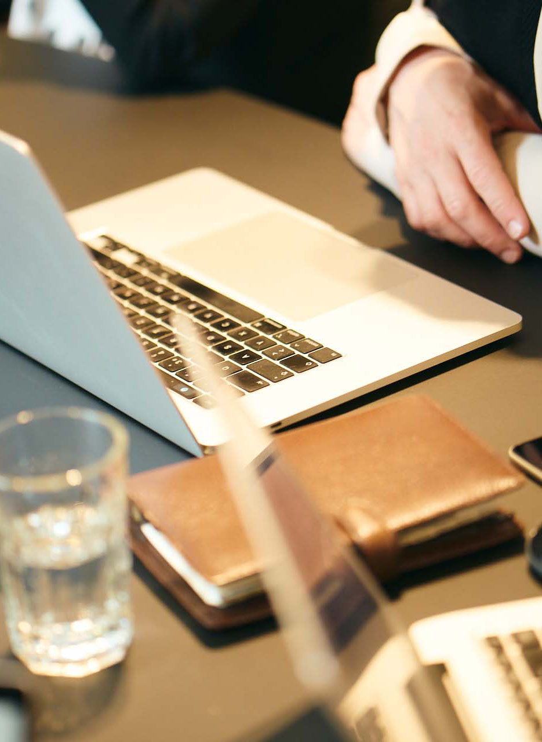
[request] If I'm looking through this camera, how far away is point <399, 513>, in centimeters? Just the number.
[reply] 82.5
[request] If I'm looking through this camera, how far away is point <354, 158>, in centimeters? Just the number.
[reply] 137.7
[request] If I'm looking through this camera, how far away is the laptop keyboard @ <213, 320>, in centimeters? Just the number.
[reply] 105.5
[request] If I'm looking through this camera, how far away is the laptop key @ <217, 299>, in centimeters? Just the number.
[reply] 108.8
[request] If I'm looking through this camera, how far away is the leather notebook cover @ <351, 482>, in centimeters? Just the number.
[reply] 84.8
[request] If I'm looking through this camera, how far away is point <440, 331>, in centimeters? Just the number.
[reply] 104.0
